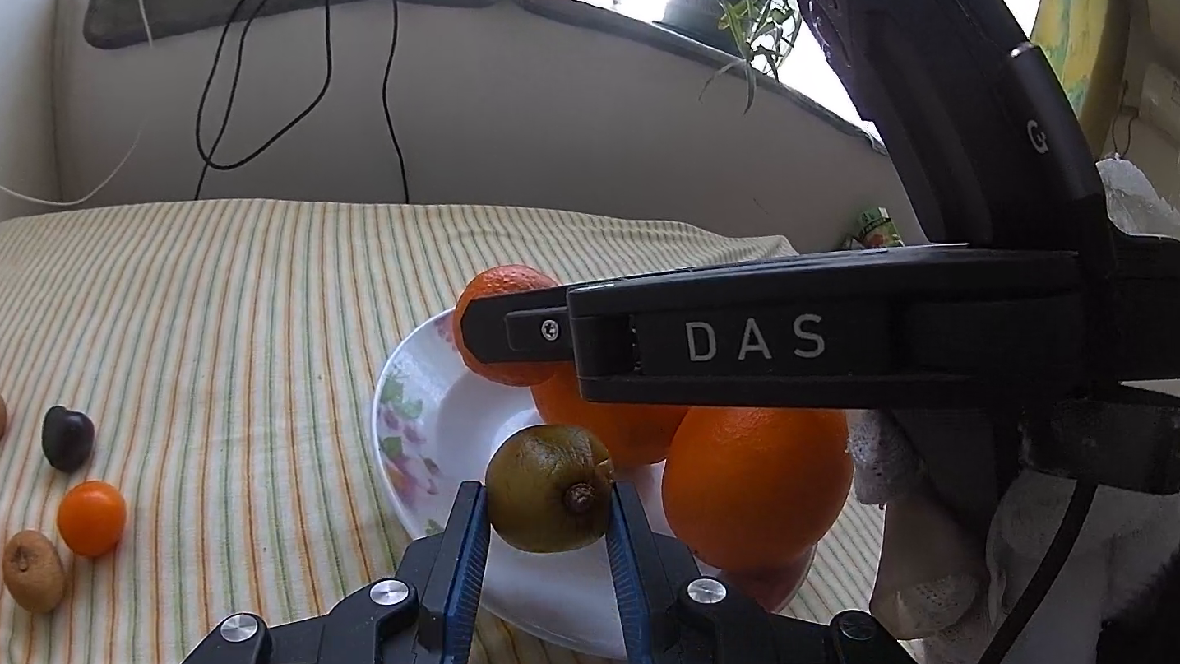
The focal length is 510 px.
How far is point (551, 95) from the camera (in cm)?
46.8
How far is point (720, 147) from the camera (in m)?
0.579
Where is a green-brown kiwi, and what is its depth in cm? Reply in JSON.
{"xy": [549, 498], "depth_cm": 11.0}
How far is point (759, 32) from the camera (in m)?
0.391
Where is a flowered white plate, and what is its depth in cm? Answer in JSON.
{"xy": [427, 413], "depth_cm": 17.9}
